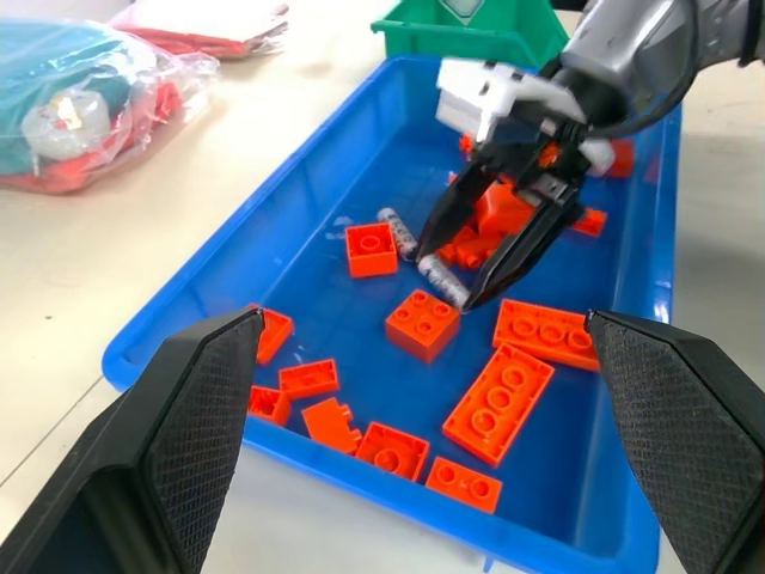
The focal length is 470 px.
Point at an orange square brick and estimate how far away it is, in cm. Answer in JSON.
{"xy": [423, 323], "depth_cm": 25.2}
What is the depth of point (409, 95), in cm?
40.8
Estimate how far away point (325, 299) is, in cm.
29.2
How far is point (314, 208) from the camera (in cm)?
32.7
